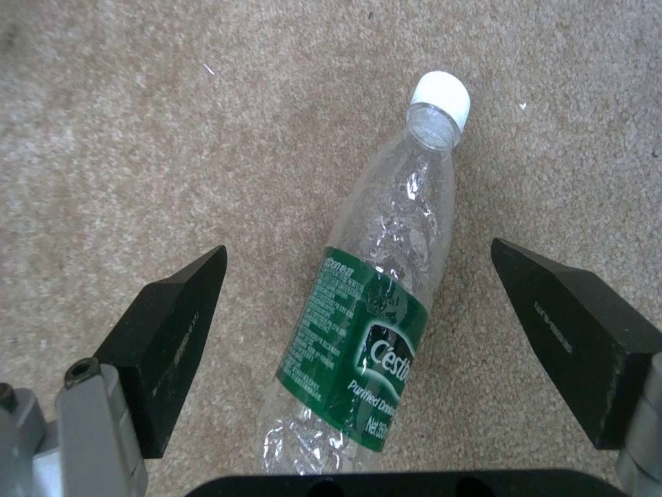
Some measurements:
The Euclidean distance from the surface at [249, 249] to the surface at [90, 188] measures 113 mm.
Looking through the camera, the surface at [90, 188] is about 221 mm away.
The depth of the surface at [307, 231] is 211 mm.
When the surface at [249, 249] and the surface at [327, 335] are compared by camera distance, the farther is the surface at [249, 249].
Of the surface at [305, 221] and the surface at [439, 123], the one with the larger depth is the surface at [305, 221].
The surface at [275, 239] is at a depth of 212 mm.
As the crow flies, the surface at [307, 231] to the surface at [305, 221] is 5 mm.
